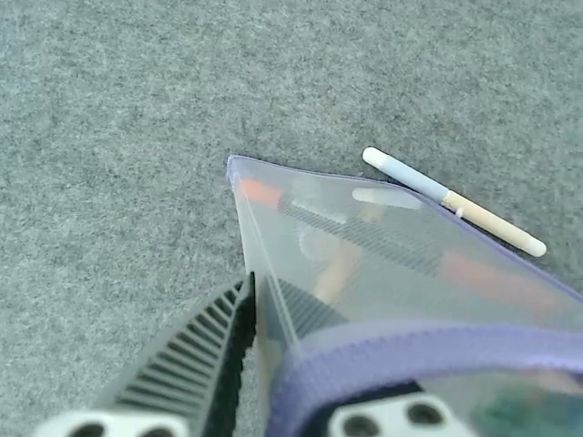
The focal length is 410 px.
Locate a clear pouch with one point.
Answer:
(401, 264)

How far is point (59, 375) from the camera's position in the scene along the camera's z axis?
0.795 ft

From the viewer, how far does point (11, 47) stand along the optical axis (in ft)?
0.892

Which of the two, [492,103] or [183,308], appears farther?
[492,103]

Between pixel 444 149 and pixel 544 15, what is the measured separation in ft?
0.487

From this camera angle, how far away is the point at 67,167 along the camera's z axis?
0.263 metres

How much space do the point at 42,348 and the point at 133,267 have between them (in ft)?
0.224

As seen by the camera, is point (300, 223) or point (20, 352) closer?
point (300, 223)

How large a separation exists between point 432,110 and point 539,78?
94 millimetres

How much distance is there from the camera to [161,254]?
0.261 meters

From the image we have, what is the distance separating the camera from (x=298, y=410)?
3.40 inches

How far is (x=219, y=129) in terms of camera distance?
27.9 cm

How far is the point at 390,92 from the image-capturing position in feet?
0.982

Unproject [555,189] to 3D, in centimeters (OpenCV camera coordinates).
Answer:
(19.3, -2.1, 30.1)

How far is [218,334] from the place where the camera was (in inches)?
4.14

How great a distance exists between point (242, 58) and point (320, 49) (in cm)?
5.7

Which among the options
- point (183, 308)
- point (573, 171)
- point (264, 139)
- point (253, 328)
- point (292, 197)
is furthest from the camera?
point (573, 171)

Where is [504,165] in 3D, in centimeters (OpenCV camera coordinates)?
(15.5, -3.9, 30.0)
